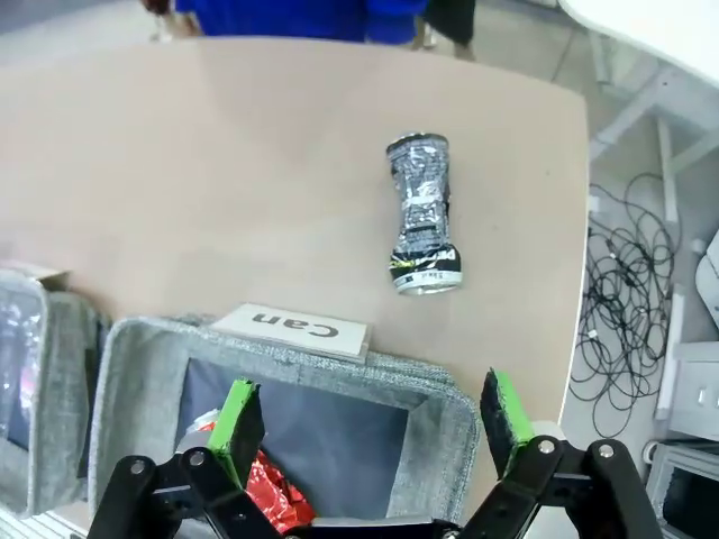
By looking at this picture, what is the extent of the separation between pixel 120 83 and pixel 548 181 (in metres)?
0.498

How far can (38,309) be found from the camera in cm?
35.3

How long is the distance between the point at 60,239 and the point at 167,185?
6.06 inches

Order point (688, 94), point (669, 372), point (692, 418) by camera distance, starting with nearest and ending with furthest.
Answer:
1. point (692, 418)
2. point (669, 372)
3. point (688, 94)

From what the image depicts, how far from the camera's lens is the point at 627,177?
1184mm

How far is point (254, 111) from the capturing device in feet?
1.254

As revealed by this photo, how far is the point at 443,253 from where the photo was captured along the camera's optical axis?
1.002 ft

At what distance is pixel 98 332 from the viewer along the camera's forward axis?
0.338m

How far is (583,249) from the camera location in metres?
0.350

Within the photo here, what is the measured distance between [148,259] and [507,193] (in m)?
0.350

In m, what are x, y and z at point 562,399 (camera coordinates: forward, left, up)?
(0.330, -0.185, -0.111)

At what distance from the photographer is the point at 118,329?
0.878 ft

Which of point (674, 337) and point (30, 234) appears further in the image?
point (674, 337)

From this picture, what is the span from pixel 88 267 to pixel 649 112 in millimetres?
1785

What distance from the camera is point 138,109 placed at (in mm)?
392

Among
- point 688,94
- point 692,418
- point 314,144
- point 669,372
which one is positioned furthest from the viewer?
point 688,94

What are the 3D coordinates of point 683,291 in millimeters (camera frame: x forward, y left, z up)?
(1113, -1134, -49)

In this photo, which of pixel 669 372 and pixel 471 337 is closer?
pixel 471 337

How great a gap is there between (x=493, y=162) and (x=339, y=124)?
0.152 meters

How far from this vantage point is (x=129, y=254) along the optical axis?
14.44 inches

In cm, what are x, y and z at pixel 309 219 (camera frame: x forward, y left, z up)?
(36.3, 4.5, 5.2)

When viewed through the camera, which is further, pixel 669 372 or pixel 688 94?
pixel 688 94

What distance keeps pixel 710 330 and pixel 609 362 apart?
1.630ft
